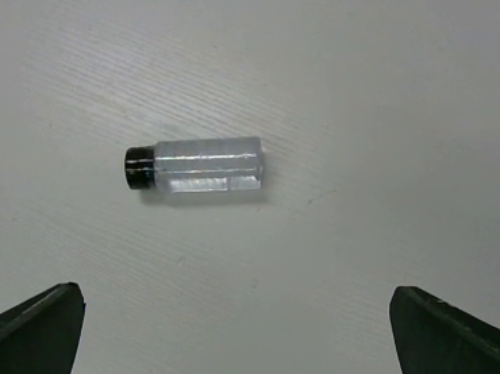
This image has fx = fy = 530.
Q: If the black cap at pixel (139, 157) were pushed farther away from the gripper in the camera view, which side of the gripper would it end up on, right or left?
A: Left.
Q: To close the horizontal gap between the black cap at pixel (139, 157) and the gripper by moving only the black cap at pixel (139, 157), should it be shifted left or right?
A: Right.
